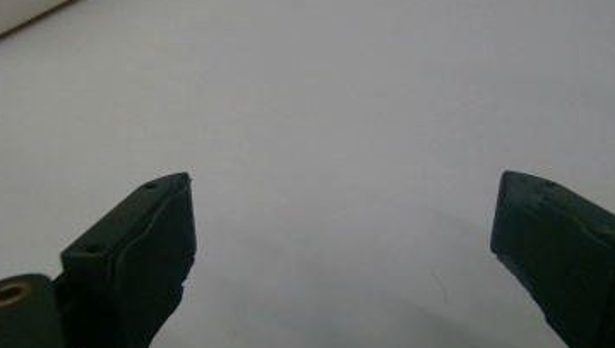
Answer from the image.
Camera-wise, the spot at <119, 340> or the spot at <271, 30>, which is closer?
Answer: spot at <119, 340>
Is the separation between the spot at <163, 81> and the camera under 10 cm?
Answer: no
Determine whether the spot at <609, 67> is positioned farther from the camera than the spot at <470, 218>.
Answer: yes
